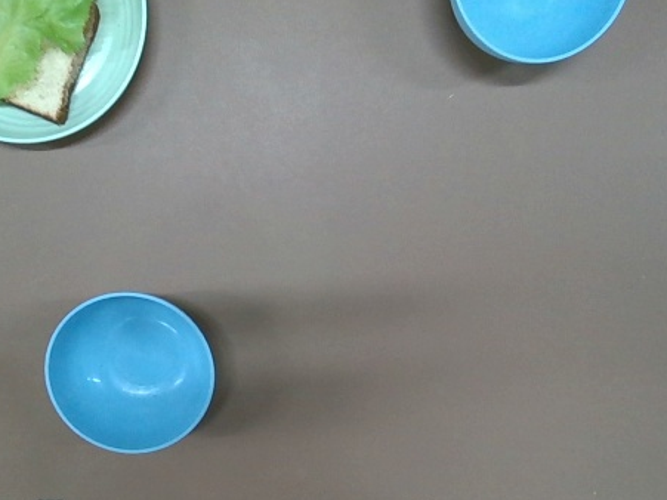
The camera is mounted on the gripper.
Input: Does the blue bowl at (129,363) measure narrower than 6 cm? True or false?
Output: False.
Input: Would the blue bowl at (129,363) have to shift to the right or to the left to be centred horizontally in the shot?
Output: Right.
